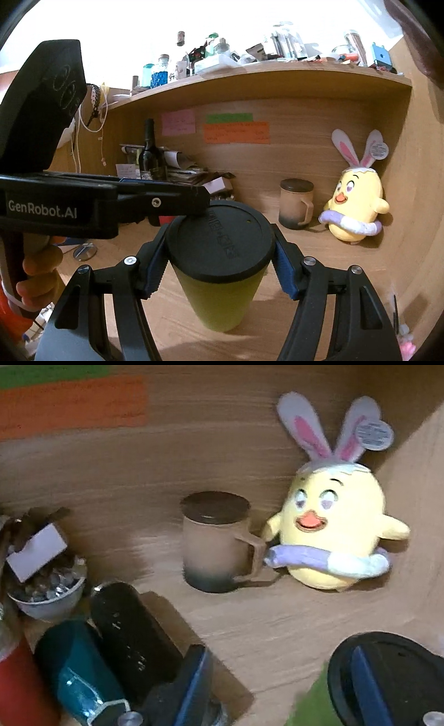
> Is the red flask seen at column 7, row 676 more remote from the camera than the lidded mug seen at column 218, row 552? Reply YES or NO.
NO.
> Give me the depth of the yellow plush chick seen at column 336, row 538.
42.9 cm.
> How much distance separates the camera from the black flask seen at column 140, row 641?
31.2 cm.
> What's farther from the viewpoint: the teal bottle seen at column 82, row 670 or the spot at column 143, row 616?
The spot at column 143, row 616.
